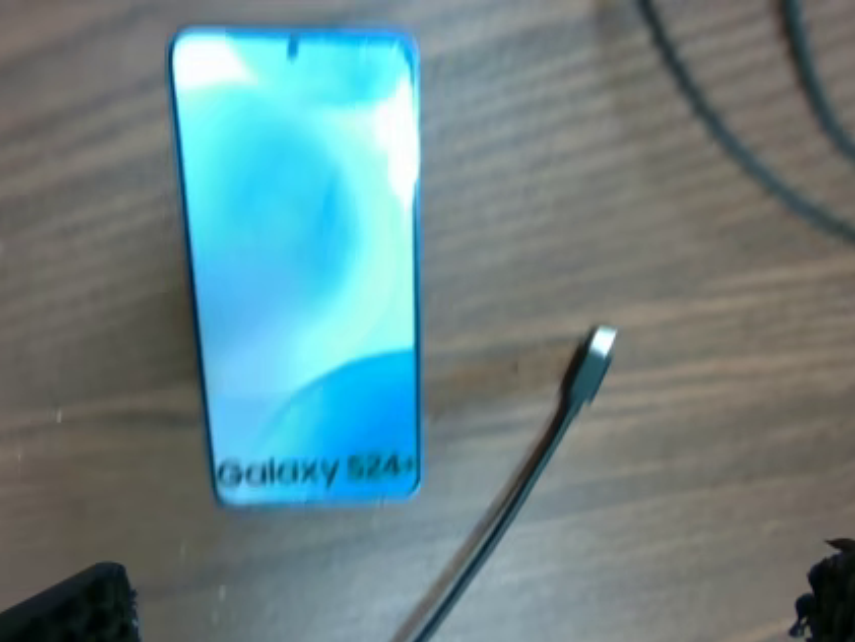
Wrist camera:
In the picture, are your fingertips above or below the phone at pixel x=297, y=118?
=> The fingertips appear below the phone at pixel x=297, y=118 in the picture.
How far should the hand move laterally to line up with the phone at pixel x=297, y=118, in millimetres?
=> About 48 mm left, I think.
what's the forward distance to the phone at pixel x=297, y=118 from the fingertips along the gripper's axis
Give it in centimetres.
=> Looks like 14.7 cm.
